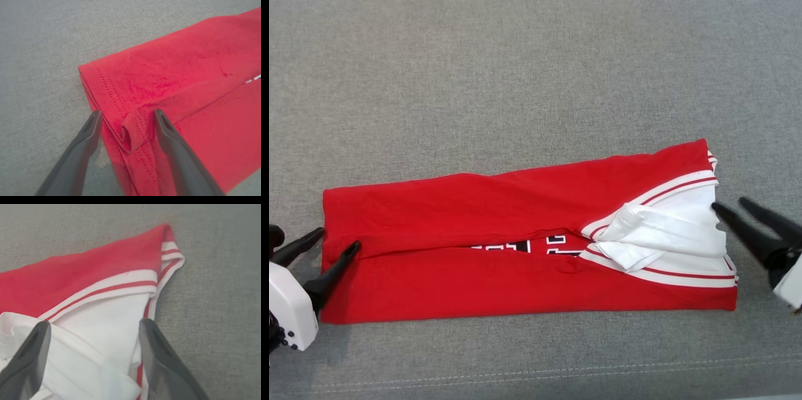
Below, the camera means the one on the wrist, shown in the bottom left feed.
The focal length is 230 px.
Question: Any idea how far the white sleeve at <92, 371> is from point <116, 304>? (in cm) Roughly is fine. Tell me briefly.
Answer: Around 4 cm, point to point.

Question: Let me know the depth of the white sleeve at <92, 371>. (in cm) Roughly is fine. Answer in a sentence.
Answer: I'd estimate 14 cm.

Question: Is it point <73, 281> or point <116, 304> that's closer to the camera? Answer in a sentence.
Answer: Point <116, 304> is in front.

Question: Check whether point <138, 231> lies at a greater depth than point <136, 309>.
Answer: yes

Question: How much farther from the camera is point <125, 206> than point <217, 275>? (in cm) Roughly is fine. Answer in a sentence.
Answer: I'd say 6 cm.

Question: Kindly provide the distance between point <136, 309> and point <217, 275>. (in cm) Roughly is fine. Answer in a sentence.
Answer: That's roughly 6 cm.

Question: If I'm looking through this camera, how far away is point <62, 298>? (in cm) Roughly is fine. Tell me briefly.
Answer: Roughly 17 cm from the viewpoint.

